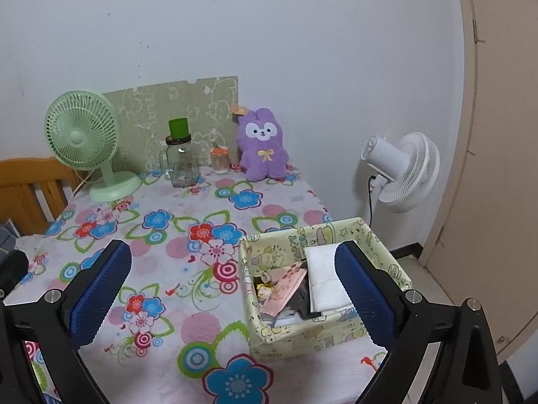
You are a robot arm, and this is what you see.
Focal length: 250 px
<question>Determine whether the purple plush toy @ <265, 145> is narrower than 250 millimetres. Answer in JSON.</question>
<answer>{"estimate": true}</answer>
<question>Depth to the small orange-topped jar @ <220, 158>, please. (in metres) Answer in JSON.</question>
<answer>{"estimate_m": 0.738}</answer>
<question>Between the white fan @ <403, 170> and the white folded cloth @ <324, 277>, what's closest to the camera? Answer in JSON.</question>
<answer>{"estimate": "white folded cloth"}</answer>
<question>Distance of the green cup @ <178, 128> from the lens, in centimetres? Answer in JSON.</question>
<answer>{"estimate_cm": 64.8}</answer>
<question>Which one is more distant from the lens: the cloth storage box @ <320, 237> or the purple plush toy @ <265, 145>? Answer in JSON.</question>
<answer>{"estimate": "purple plush toy"}</answer>
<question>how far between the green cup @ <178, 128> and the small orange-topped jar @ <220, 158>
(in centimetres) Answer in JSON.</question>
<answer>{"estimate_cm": 15.8}</answer>
